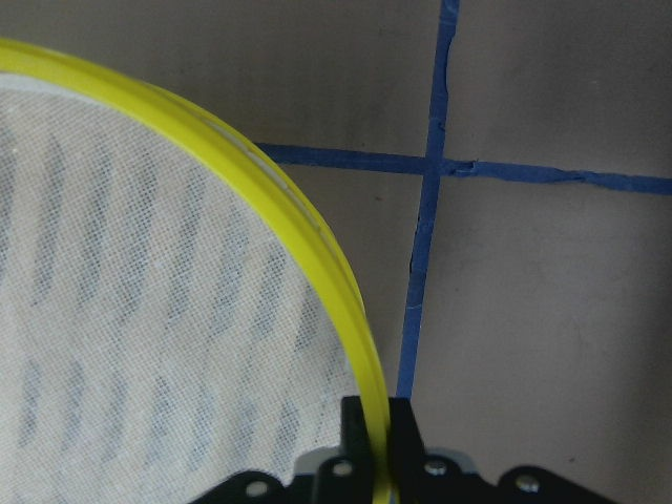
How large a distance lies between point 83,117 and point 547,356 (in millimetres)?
287

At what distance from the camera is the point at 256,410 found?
0.533 ft

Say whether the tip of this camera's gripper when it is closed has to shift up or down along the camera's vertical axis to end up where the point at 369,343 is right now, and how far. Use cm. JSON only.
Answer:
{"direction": "up", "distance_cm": 3.5}

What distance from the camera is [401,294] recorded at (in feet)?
0.950

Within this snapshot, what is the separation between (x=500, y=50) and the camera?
0.873 feet

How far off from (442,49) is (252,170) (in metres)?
0.195

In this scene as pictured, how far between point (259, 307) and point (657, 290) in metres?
0.273

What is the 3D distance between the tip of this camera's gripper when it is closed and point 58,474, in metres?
0.112

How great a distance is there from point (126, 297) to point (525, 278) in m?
0.229

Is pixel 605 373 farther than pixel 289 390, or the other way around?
pixel 605 373

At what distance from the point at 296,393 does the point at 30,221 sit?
9.9 cm

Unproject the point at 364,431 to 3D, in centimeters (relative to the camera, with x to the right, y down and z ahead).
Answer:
(0.7, 5.0, 13.5)

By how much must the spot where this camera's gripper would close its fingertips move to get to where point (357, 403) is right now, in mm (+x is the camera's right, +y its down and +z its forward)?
(-6, -11, -10)

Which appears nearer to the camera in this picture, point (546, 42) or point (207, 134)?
point (207, 134)

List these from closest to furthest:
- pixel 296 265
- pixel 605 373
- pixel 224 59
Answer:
pixel 296 265
pixel 224 59
pixel 605 373

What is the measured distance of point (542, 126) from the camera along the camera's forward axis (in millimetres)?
277

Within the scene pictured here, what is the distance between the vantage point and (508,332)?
0.993 feet

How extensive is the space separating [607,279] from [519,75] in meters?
0.137

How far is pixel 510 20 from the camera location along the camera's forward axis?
26.3cm

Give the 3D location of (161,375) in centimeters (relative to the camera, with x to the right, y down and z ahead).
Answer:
(-5.9, 4.1, 16.3)

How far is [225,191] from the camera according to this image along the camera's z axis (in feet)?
0.483

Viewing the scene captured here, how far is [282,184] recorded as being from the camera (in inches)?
4.74

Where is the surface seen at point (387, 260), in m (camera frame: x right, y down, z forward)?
(0.029, 0.005, 0.284)

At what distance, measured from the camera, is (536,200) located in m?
0.286

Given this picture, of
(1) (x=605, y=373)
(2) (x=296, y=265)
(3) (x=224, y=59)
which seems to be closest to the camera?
(2) (x=296, y=265)

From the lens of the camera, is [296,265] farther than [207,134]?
Yes

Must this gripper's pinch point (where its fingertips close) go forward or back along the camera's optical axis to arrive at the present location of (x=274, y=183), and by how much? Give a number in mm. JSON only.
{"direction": "back", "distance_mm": 51}
